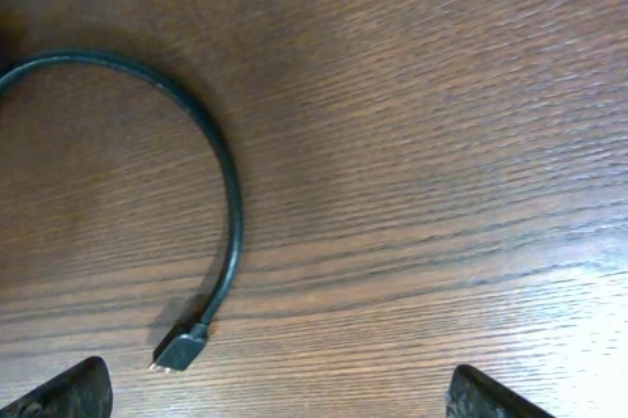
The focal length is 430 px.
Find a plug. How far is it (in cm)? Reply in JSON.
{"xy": [182, 345], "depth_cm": 17.9}
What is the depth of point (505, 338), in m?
0.15
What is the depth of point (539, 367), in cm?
15.0
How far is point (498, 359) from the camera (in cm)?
15.3
